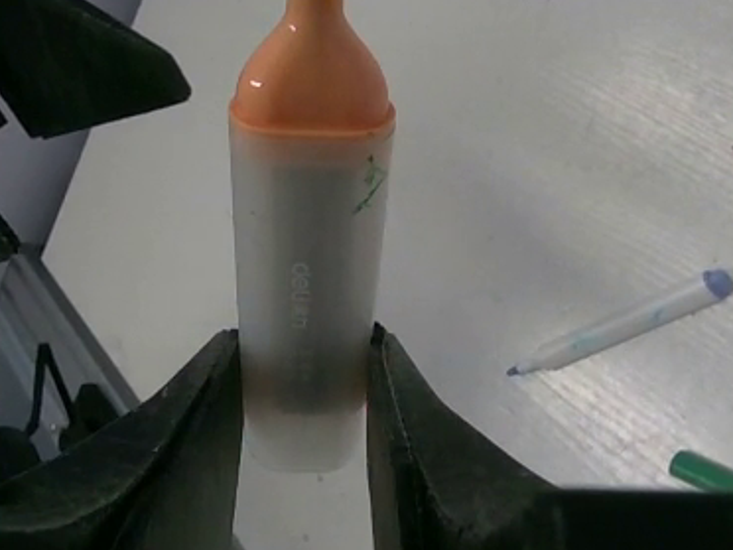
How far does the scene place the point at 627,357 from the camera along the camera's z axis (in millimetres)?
362

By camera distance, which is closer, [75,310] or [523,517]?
[523,517]

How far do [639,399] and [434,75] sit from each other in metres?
0.210

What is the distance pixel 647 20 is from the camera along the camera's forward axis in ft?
1.207

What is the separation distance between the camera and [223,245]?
0.556 metres

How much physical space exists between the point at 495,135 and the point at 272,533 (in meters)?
0.285

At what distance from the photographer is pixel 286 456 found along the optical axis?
15.1 cm

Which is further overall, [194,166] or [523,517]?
[194,166]

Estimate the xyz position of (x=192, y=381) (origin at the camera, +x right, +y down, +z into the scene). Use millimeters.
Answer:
(-26, 16, 116)

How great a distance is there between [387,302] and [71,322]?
1.155ft

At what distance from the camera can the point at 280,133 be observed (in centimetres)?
10.5

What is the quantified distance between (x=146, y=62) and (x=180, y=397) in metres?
0.114

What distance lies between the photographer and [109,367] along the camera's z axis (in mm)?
637

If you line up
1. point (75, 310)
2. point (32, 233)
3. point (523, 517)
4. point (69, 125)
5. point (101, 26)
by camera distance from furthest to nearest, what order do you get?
point (32, 233)
point (75, 310)
point (69, 125)
point (101, 26)
point (523, 517)

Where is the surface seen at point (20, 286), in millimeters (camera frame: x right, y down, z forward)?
(-337, 12, 740)

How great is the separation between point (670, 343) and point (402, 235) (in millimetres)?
162

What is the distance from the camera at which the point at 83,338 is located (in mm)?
663

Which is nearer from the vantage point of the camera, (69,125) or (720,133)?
(69,125)

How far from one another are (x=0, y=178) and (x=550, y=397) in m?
0.549

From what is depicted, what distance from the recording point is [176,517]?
83 mm

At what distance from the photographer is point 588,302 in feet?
1.234

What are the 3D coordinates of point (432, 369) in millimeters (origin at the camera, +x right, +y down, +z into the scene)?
(36, 52, 431)

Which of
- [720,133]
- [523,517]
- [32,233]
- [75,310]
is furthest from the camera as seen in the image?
[32,233]
